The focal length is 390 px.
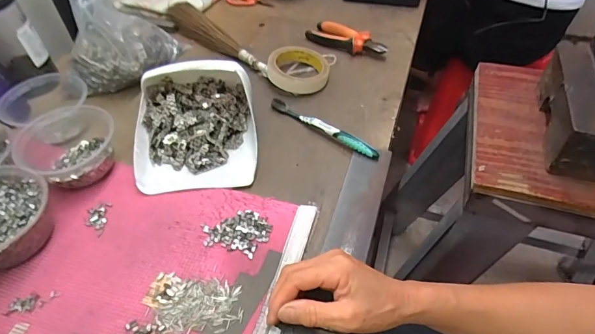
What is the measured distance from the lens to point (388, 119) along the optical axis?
569mm

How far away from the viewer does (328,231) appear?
439 millimetres

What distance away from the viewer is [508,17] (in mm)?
1017

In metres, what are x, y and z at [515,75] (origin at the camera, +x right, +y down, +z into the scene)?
(0.383, -0.160, 0.684)

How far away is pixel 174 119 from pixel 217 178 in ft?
0.34

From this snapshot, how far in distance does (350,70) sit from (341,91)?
64 millimetres

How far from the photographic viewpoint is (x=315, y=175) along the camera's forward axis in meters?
0.50

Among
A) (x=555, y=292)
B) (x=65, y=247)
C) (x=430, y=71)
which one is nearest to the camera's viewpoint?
(x=555, y=292)

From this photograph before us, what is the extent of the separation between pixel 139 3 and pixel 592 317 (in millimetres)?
848

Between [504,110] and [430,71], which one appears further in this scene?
[430,71]

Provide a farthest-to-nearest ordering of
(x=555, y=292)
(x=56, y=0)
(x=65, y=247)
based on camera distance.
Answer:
(x=56, y=0) > (x=65, y=247) > (x=555, y=292)

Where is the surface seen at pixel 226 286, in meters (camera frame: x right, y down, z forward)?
(-0.072, 0.121, 0.396)

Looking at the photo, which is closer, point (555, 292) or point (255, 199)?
point (555, 292)

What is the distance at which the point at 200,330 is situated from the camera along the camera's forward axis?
14.53 inches

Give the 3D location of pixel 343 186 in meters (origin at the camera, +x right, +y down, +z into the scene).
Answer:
(0.056, 0.024, 0.483)

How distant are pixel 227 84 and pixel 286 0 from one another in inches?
13.91

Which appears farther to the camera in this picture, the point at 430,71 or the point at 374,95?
the point at 430,71

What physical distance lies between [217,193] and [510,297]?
33.0 centimetres

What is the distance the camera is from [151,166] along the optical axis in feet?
1.66

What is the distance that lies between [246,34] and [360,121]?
1.050 ft

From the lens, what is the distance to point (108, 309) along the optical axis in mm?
386

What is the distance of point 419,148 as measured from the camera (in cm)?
140.6

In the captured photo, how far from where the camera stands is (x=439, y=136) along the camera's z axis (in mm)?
822
